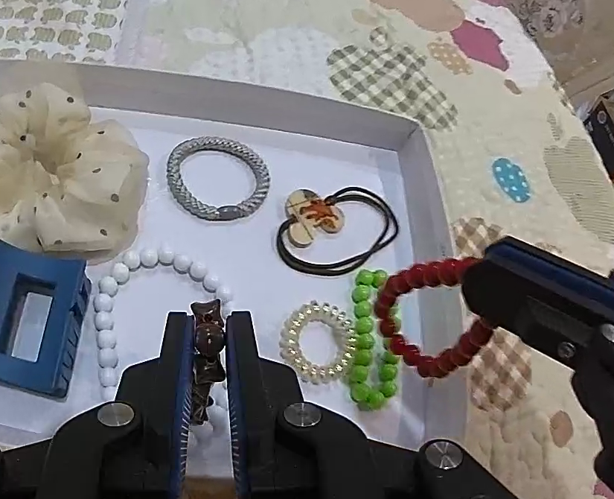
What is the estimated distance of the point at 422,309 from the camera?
10.57 inches

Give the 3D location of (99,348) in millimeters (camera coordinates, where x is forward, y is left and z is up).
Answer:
(203, 99, -50)

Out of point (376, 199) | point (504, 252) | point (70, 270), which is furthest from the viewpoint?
point (376, 199)

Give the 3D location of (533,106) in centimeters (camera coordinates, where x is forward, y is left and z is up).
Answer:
(41.5, -24.0, 13.6)

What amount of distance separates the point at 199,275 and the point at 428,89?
9.95 inches

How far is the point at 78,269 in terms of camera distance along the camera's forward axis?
7.39 inches

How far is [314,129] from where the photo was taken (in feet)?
0.97

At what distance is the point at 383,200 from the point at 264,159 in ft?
0.27

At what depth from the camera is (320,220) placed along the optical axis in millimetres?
266

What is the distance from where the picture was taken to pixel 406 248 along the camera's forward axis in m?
0.29

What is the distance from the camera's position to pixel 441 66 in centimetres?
39.0

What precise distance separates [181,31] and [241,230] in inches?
6.91

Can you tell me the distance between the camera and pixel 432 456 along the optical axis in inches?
2.92

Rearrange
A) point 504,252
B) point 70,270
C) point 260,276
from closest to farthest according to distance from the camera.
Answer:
1. point 504,252
2. point 70,270
3. point 260,276

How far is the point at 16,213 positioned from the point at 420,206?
23.5 centimetres

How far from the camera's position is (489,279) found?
126 millimetres

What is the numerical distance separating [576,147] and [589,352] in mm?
395

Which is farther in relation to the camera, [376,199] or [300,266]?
[376,199]

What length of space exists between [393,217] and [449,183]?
6.6cm

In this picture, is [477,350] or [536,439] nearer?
[477,350]

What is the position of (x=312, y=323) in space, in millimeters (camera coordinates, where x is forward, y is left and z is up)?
(243, -3, -39)

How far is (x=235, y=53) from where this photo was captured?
318 mm
